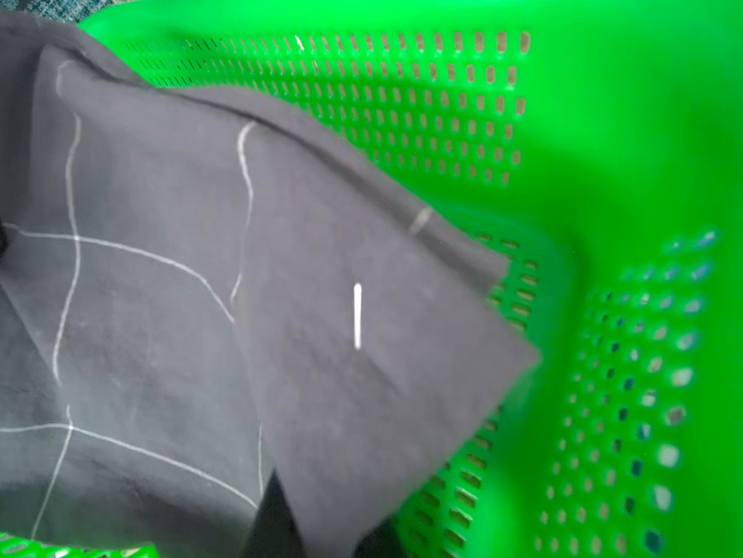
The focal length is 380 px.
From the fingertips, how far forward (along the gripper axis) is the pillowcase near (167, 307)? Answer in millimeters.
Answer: Something like 36 millimeters.
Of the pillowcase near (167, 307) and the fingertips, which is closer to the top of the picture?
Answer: The pillowcase near (167, 307) is closer to the top edge than the fingertips.
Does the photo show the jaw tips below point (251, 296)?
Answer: Yes.
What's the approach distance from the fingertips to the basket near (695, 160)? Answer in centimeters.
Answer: Around 3.9 centimeters to go.
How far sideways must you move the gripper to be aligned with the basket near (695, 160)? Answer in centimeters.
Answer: From here, 10.1 centimeters to the right.
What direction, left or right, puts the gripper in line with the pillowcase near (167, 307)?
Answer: For the pillowcase near (167, 307), it's left.
